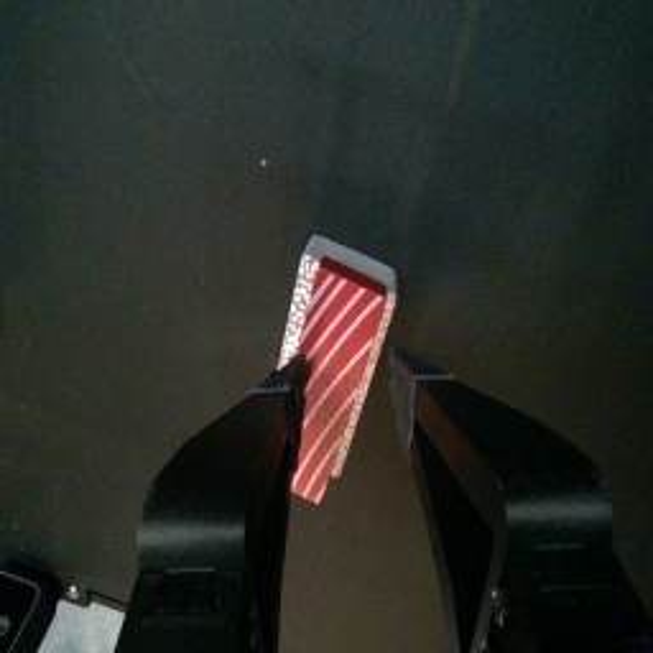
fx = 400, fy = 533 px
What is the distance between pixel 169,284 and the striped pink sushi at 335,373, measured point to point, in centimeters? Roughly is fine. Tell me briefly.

Straight line: 9 centimetres.

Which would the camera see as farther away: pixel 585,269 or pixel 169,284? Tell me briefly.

Probably pixel 169,284.

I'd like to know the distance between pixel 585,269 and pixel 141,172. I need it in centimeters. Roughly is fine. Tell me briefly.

I get 19 centimetres.

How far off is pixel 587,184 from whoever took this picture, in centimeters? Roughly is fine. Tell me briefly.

Pixel 587,184 sits about 15 centimetres away.

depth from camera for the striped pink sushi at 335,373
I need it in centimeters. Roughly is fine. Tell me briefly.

It's about 15 centimetres away.

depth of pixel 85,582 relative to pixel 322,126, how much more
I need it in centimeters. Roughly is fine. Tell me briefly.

About 14 centimetres.

